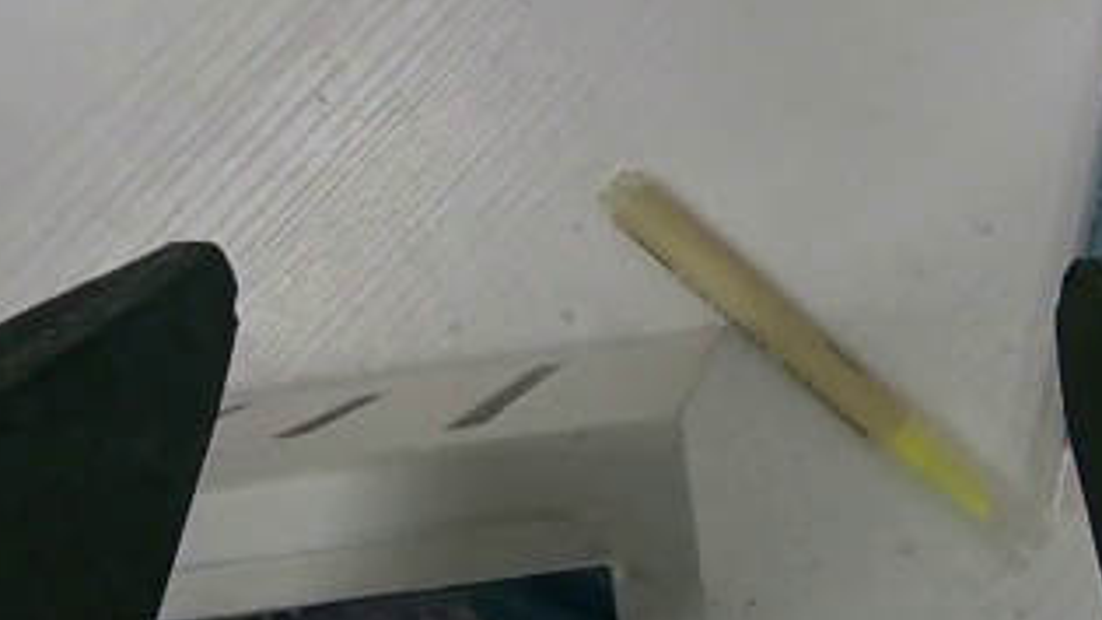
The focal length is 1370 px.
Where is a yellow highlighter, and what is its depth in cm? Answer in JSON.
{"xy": [655, 222], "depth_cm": 29.7}
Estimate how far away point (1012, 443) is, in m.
0.294
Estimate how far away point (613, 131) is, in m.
0.305
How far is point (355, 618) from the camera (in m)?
0.178
